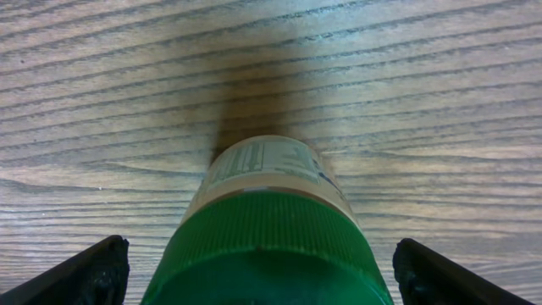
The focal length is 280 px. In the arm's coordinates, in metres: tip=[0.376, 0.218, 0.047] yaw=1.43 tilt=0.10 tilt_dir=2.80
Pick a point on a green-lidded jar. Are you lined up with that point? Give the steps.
Green-lidded jar: pixel (268, 246)
Where the gripper would land: (267, 185)
Error right in the picture ≈ 0.000 m
Error up in the picture ≈ 0.023 m (as if seen from straight overhead; perspective puts the point's pixel below the landing spot)
Picture right, in the arm's axes = (cos(yaw), sin(yaw)) = (cos(1.43), sin(1.43)) = (0.140, 0.990)
Picture up, in the arm's axes = (-sin(yaw), cos(yaw)) = (-0.990, 0.140)
Move = error right * picture right + error up * picture up = 0.000 * (0.140, 0.990) + 0.023 * (-0.990, 0.140) = (-0.023, 0.003) m
Target = tip + move = (0.376, 0.218) + (-0.023, 0.003) = (0.353, 0.221) m
Distance to move = sqrt((-0.023)^2 + 0.003^2) = 0.023 m
Lined up (within 0.02 m)? 0.023 >= 0.02, so no
